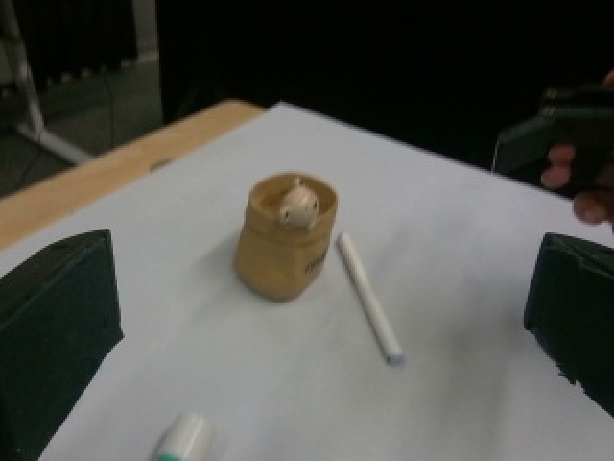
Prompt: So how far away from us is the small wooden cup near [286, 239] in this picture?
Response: roughly 31.0 centimetres

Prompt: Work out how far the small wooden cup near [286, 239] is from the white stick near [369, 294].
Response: roughly 9.3 centimetres

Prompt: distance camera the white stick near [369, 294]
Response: roughly 34.9 centimetres

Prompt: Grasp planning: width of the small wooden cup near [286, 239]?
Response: roughly 7.1 centimetres

